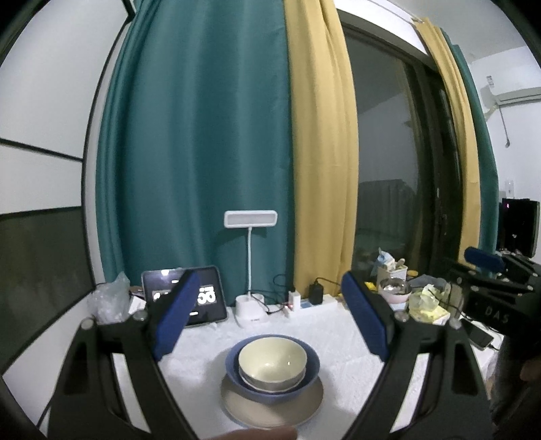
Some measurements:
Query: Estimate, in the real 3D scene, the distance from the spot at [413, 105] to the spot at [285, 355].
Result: 66.8 in
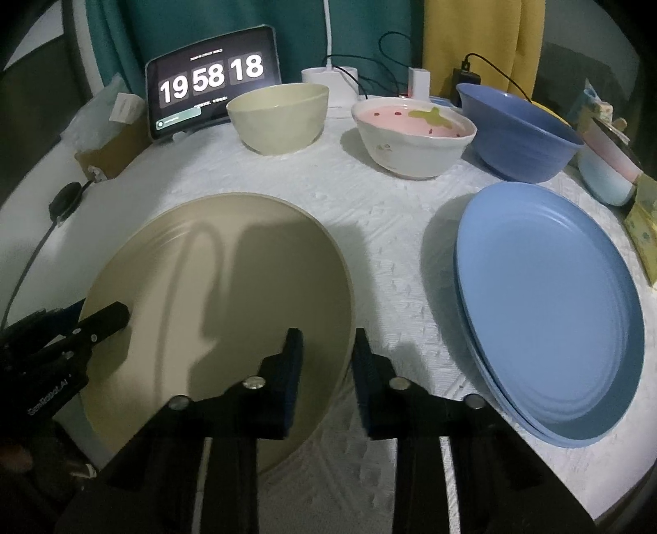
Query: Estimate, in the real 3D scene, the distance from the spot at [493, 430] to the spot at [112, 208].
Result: 15.9 in
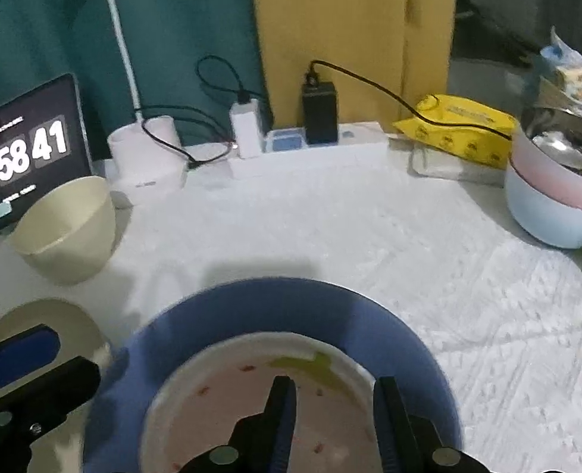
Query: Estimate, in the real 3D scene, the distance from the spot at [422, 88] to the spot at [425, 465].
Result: 17.3 in
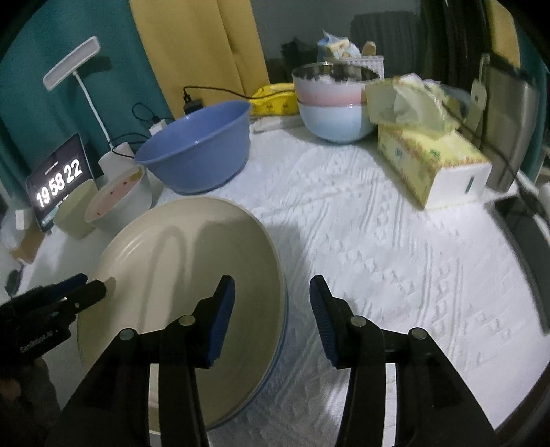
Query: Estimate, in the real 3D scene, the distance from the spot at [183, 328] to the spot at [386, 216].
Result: 7.1 in
